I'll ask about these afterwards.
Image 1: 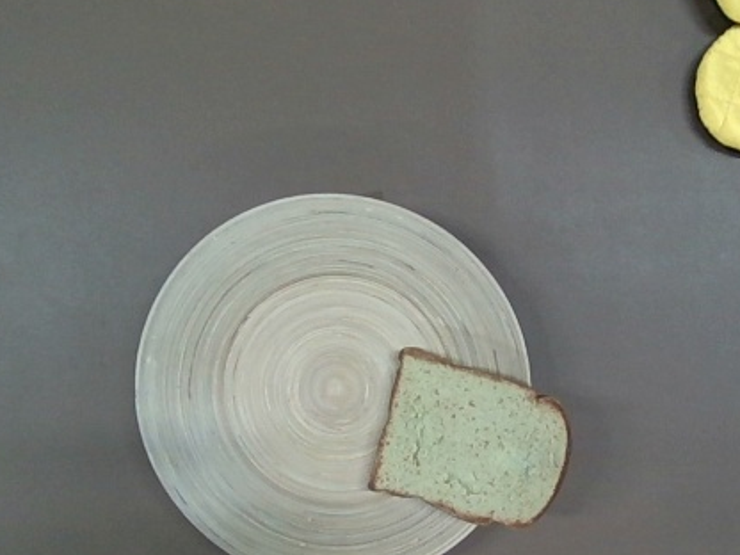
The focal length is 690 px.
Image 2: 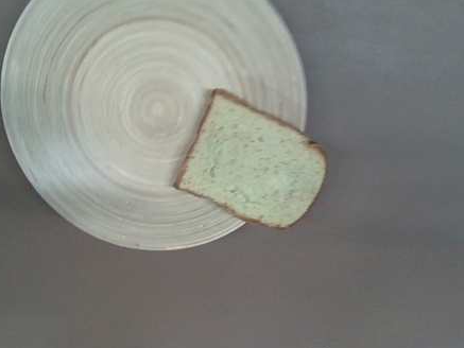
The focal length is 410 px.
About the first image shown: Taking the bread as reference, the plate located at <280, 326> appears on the left side in the photo.
